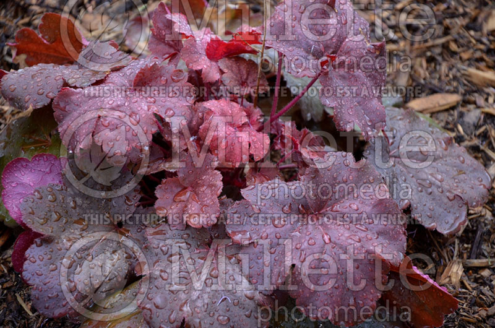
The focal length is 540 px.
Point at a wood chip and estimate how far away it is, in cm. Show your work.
Location: (435, 103)
Endpoints: (407, 106), (461, 98)
Span in the image = sqrt((461 - 407)^2 + (106 - 98)^2) = 55 px
True span ≈ 4.4 cm
Distance = focal length * true span / span in the image = 540 * 4.4 / 55 = 43.2 cm
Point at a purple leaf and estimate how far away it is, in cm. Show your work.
Location: (429, 171)
Endpoints: (387, 109), (466, 221)
Span in the image = sqrt((466 - 387)^2 + (221 - 109)^2) = 137 px
True span ≈ 8.5 cm
Distance = focal length * true span / span in the image = 540 * 8.5 / 137 = 33.5 cm
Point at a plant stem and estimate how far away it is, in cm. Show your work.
Location: (277, 85)
Endpoints: (272, 116), (281, 52)
Span in the image = sqrt((281 - 272)^2 + (116 - 52)^2) = 65 px
True span ≈ 3.8 cm
Distance = focal length * true span / span in the image = 540 * 3.8 / 65 = 31.6 cm
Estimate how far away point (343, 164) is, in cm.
28.3
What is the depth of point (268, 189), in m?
0.279
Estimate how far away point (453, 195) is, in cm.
32.2
